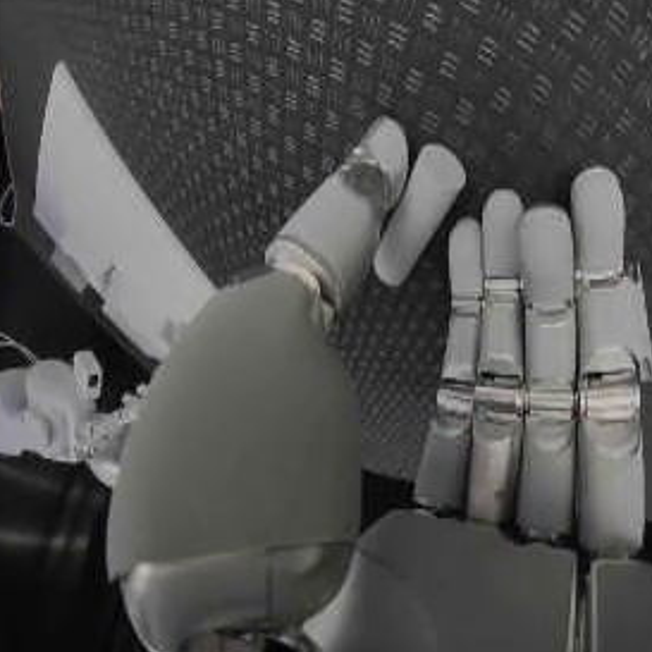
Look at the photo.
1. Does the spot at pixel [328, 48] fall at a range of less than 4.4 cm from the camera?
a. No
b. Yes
a
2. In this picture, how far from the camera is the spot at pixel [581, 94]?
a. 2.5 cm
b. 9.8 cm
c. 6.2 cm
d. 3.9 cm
c
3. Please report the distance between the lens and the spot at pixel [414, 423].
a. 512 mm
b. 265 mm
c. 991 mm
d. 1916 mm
b
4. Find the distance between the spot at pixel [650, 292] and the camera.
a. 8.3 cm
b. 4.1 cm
a
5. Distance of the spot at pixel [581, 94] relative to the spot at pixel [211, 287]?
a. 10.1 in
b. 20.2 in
a
